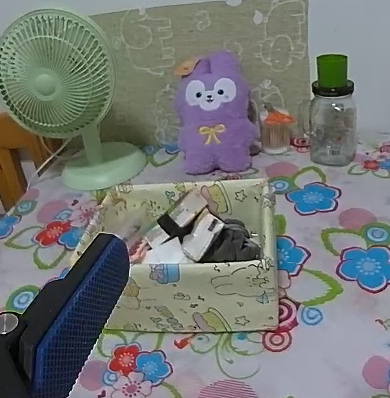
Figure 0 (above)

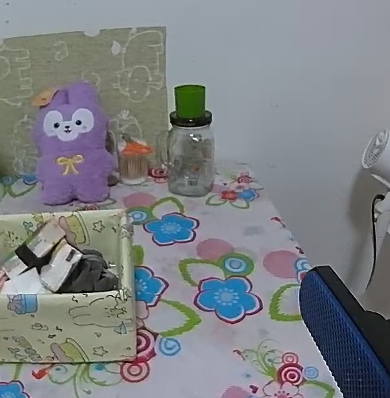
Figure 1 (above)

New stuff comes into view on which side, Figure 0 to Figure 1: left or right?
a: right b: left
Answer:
a
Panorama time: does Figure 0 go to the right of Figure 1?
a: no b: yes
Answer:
a
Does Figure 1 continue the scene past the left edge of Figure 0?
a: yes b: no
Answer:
b
